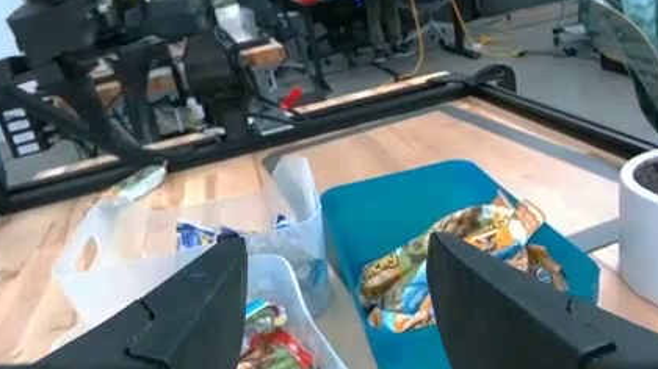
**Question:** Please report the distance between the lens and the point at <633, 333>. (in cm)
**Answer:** 6.7 centimetres

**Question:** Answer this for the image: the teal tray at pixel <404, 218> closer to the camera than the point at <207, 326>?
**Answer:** no

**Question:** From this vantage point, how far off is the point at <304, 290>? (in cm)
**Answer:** 37.1 centimetres

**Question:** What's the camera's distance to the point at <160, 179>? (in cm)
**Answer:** 70.6 centimetres

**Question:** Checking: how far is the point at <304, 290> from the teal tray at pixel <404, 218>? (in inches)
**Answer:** 4.3 inches

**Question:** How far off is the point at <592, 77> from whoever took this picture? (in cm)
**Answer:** 316.8 centimetres

